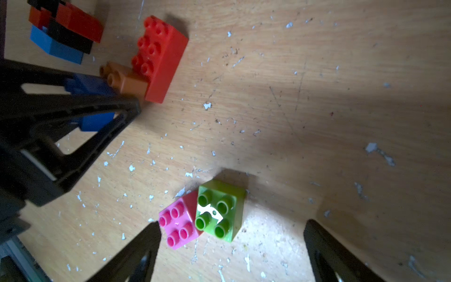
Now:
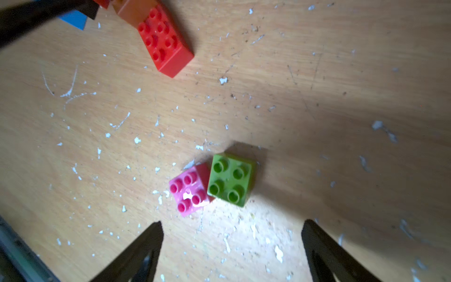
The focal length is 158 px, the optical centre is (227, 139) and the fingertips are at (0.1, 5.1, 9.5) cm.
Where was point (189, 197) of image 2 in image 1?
[177, 231]
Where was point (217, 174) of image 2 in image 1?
[202, 208]
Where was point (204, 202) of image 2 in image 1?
[192, 236]
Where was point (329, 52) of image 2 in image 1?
[312, 70]
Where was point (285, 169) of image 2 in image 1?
[275, 197]
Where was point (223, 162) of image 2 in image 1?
[207, 194]
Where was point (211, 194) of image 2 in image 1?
[198, 228]
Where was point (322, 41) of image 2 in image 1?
[303, 59]
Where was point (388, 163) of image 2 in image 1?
[388, 190]
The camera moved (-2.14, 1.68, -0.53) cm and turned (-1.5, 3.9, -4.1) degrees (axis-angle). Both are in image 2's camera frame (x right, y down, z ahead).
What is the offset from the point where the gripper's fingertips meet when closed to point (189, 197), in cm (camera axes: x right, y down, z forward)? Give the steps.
In image 1: (177, 231)
Lens distortion: small
With the camera's turn undone = (177, 231) rotated by (1.5, -3.9, 4.1) degrees = (159, 224)
Shift in x = 159 - 189 = -30 px
Pixels from centre = 159 - 227 = -68 px
Depth = (focal length × move right - pixels from centre × move ahead) / shift = (158 × (-2.14) - (-68) × (-0.53)) / (-30) = (-338.12 - 36.04) / (-30) = -374.16 / (-30) = 12.5 cm
Right of the camera ≈ -3.0 cm
Down from the camera ≈ 4.3 cm
From the fingertips = (right, down, depth) - fingertips = (-3.0, 4.3, 12.5) - (0.1, 5.1, 9.5) = (-3.1, -0.8, 3.0) cm
Between the fingers? no
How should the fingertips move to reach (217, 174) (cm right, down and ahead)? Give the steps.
In image 1: (202, 208)
Lens distortion: small
With the camera's turn undone = (202, 208) rotated by (1.5, -3.9, 4.1) degrees = (186, 202)
Shift in x = 186 - 217 = -31 px
Pixels from centre = 186 - 227 = -41 px
Depth = (focal length × move right - pixels from centre × move ahead) / shift = (158 × (-2.14) - (-41) × (-0.53)) / (-31) = (-338.12 - 21.73) / (-31) = -359.85 / (-31) = 11.6 cm
Right of the camera ≈ -0.7 cm
Down from the camera ≈ 2.4 cm
From the fingertips = (right, down, depth) - fingertips = (-0.7, 2.4, 11.6) - (0.1, 5.1, 9.5) = (-0.8, -2.7, 2.1) cm
Between the fingers? no
